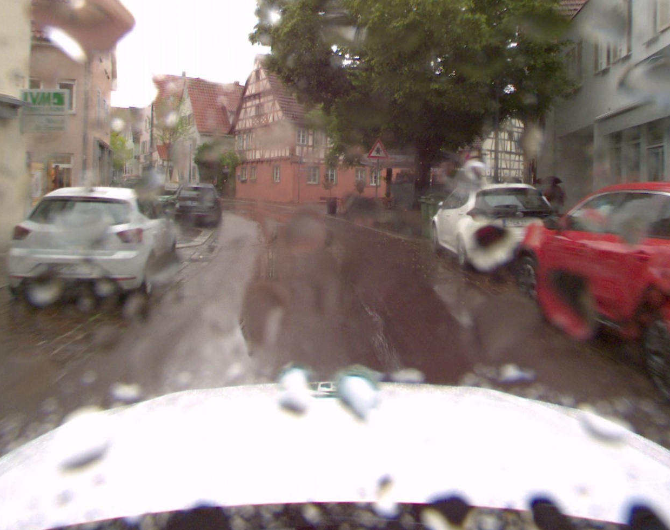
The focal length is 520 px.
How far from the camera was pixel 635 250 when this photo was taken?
157 inches

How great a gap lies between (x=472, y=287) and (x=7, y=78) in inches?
369

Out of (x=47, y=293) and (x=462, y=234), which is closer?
(x=47, y=293)

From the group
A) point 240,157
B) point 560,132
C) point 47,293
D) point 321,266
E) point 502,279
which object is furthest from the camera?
point 240,157

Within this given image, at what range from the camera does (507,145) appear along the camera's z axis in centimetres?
4931

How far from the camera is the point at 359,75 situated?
2465 cm

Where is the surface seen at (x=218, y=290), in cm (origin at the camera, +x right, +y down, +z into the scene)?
(-163, 32, 740)

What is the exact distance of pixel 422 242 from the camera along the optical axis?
13.0 meters

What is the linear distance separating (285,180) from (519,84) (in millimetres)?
23629

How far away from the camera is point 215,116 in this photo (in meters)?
49.1

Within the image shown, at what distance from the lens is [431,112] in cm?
1662

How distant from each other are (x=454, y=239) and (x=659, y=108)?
4918 mm

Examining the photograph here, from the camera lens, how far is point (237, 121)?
40.9m

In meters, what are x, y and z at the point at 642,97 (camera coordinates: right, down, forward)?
(6.47, -3.50, 10.78)

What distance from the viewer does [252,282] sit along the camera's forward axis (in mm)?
8053

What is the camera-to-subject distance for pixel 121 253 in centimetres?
646

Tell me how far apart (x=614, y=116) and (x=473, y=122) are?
4437mm

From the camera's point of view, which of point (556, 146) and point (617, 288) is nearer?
point (617, 288)

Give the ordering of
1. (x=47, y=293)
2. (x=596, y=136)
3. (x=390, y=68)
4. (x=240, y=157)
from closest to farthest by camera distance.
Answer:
(x=47, y=293) < (x=390, y=68) < (x=596, y=136) < (x=240, y=157)

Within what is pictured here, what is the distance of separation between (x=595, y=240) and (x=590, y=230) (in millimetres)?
222

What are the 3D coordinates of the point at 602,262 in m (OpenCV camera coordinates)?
(2.26, -0.05, 4.53)

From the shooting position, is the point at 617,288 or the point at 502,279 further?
the point at 502,279

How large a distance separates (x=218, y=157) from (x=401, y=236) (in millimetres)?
34286
